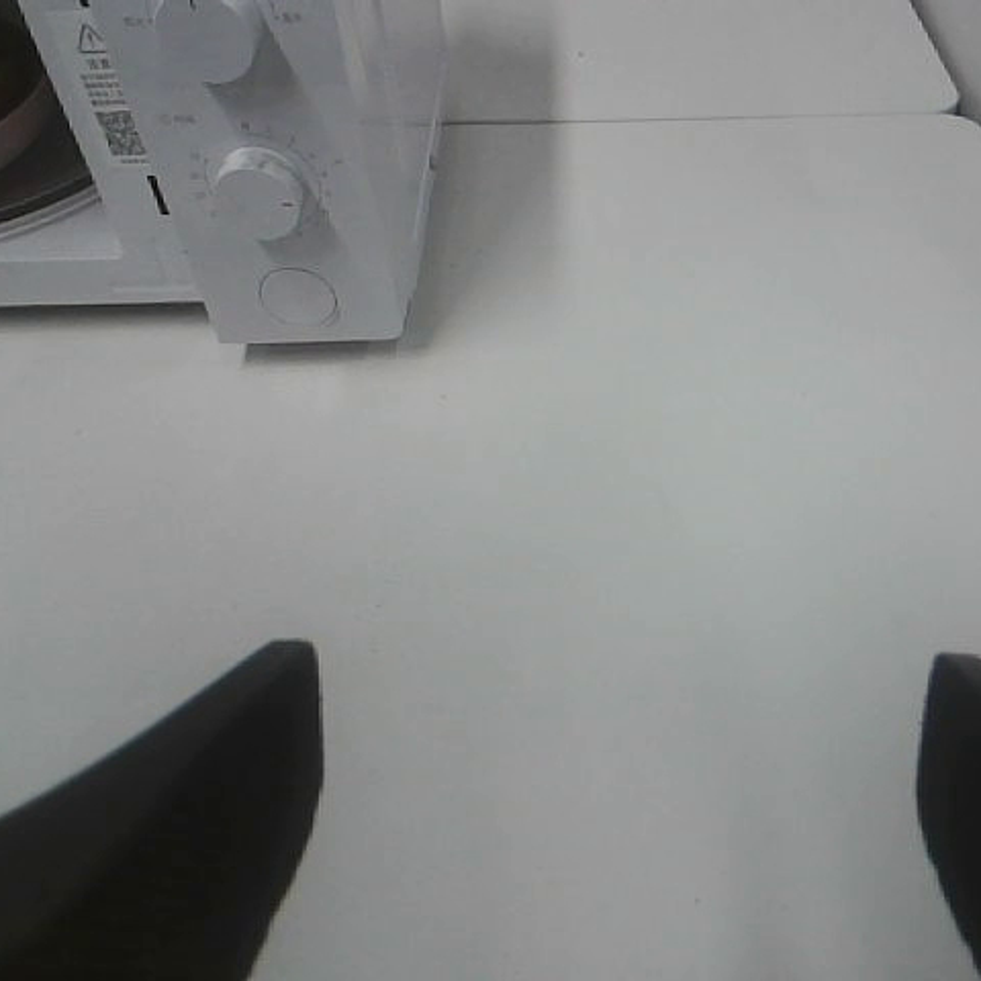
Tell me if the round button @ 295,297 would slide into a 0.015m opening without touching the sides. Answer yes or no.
no

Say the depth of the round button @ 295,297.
The depth is 49.6cm.

